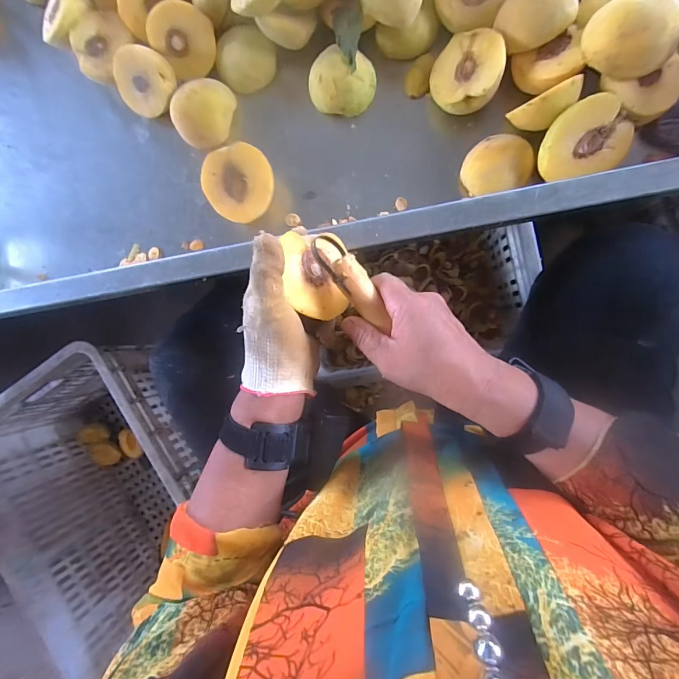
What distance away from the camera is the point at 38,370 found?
0.587 m

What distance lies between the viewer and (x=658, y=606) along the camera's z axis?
170 mm

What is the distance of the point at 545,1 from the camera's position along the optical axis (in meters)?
0.315

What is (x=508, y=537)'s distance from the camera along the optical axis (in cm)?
20.8

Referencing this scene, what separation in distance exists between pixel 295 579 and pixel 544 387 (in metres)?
0.193

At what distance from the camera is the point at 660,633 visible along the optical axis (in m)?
0.156

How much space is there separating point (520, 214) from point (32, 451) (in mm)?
948

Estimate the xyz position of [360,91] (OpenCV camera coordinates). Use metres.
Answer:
(0.021, -0.249, 0.374)

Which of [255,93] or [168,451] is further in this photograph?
[168,451]

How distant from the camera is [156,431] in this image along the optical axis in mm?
602

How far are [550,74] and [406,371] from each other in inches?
11.78

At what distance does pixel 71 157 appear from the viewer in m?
0.433

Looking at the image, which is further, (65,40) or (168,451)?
(168,451)

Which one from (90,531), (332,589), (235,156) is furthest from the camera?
(90,531)

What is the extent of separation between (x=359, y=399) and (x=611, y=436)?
21.55 inches

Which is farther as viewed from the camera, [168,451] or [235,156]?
[168,451]

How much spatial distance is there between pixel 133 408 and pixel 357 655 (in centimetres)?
53.8

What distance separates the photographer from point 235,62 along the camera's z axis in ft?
1.239

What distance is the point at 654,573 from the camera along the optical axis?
0.628ft

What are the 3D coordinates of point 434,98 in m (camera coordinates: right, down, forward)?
(0.092, -0.234, 0.361)

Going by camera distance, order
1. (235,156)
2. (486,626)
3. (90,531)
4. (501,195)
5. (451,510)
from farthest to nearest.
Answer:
(90,531)
(235,156)
(501,195)
(451,510)
(486,626)

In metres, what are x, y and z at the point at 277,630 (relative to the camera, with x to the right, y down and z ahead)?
(-0.030, 0.143, 0.183)

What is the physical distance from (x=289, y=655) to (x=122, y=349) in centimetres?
61.8
